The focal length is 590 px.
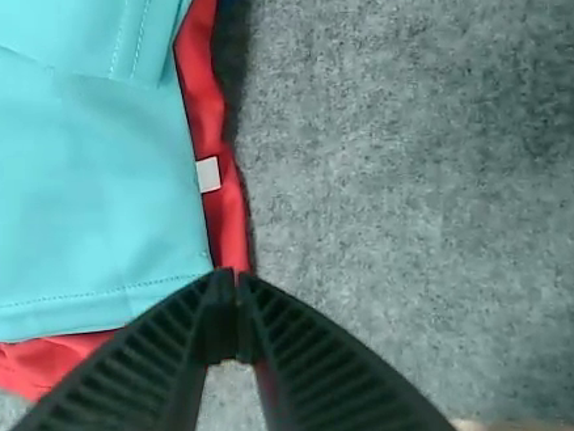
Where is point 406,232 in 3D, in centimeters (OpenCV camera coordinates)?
(4.7, 0.7, 23.6)

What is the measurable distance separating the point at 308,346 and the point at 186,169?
0.13 m

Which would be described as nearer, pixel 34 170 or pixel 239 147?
pixel 34 170

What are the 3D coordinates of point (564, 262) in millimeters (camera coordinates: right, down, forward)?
(102, 17, 224)

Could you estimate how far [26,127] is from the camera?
208mm

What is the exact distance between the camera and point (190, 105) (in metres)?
0.22

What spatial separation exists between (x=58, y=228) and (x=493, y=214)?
16.8 cm

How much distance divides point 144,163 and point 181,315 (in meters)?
0.12

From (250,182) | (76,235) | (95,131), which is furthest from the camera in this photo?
(250,182)

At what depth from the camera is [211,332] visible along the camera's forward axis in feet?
0.39

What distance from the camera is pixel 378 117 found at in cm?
23.6

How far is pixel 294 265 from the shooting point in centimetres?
24.9

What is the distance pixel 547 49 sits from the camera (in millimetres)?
220

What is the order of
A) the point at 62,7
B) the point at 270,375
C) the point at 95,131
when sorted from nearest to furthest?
the point at 270,375, the point at 62,7, the point at 95,131

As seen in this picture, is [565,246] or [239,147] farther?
[239,147]

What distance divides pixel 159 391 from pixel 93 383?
0.035 ft

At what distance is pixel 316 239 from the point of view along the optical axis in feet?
0.81

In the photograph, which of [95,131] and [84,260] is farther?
[84,260]

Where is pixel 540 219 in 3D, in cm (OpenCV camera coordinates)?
(9.5, 0.1, 22.5)

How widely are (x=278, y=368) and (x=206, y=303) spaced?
0.080 feet

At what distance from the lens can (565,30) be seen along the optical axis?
8.57 inches

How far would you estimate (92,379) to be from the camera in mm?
95

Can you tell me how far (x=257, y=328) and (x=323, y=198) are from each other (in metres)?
0.14
